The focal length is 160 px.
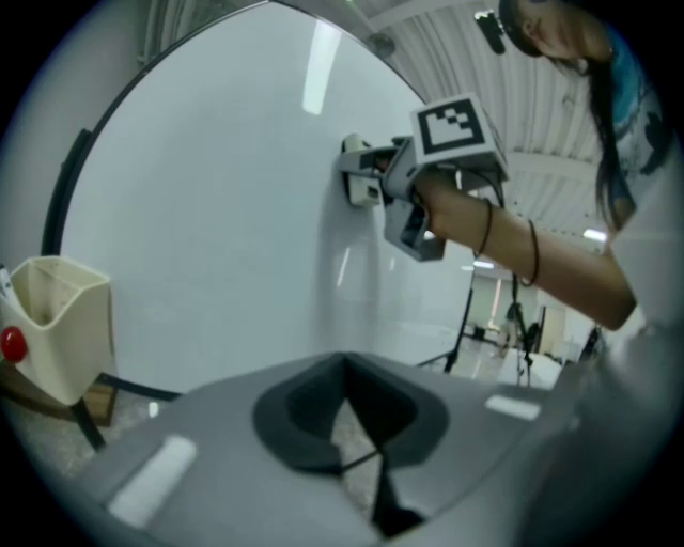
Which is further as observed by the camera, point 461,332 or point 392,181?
point 461,332

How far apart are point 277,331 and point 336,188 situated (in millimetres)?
233

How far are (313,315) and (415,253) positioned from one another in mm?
166

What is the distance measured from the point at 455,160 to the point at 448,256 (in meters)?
0.457

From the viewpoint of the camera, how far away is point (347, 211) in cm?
25.2

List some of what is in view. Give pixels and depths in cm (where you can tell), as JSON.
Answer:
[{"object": "eraser", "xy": [358, 178]}, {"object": "whiteboard", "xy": [215, 215], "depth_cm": 15.5}, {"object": "cream holder", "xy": [57, 326]}]

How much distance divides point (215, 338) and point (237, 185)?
0.194m

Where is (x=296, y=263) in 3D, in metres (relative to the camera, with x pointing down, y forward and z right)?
(-0.014, 0.216, -0.065)

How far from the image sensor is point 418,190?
0.141 meters

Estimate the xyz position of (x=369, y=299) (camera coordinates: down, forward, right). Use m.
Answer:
(0.049, 0.295, 0.048)

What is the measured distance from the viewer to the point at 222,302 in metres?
0.169

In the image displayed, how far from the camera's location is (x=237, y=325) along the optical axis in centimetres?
18.0

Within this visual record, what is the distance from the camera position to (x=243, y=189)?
0.168m

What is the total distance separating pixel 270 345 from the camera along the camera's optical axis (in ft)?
0.674

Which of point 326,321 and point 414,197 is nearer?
point 414,197

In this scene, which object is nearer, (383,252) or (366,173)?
(366,173)

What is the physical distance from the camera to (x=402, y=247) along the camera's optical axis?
0.552 feet

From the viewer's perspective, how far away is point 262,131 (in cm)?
16.5
